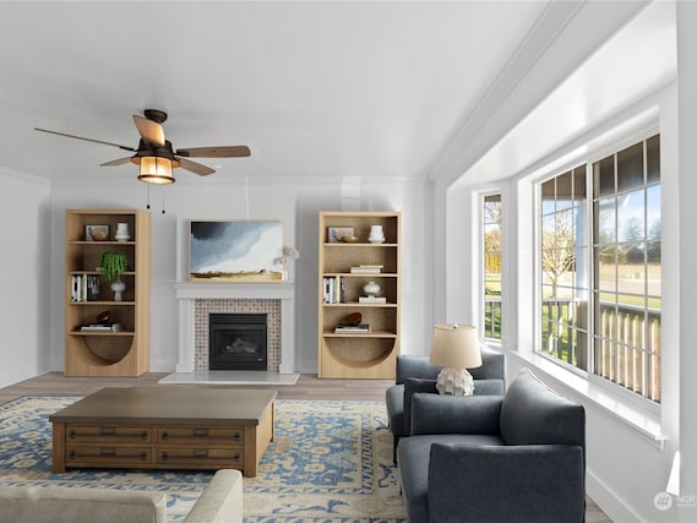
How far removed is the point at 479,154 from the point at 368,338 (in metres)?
3.16

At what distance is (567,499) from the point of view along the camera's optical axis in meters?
1.89

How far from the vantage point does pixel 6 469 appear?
123 inches

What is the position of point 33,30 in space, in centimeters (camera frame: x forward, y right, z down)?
(222, -148, -109)

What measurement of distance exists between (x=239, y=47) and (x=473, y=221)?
337 centimetres

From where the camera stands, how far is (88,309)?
20.0 ft

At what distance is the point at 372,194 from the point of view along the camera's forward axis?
5.95m

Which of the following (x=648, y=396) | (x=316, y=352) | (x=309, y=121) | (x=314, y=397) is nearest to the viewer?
(x=648, y=396)

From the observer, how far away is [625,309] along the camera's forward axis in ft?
9.22

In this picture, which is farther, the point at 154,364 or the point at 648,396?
the point at 154,364

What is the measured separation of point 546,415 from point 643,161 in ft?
5.24

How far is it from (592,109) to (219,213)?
461cm

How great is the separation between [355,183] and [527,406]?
13.6 feet

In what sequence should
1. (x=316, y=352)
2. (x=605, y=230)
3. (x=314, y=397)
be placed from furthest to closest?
(x=316, y=352)
(x=314, y=397)
(x=605, y=230)

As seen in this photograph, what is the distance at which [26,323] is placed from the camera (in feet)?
18.7

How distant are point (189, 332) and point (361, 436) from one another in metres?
3.07

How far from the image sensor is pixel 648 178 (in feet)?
8.43

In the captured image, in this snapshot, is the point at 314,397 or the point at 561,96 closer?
the point at 561,96

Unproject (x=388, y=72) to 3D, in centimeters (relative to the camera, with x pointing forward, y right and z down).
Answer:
(270, 23, -108)

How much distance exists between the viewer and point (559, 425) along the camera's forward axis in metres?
1.97

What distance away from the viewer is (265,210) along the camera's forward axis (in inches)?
237

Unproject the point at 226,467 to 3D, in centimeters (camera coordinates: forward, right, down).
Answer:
(304, -79, 133)

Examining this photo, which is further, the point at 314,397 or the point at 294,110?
the point at 314,397
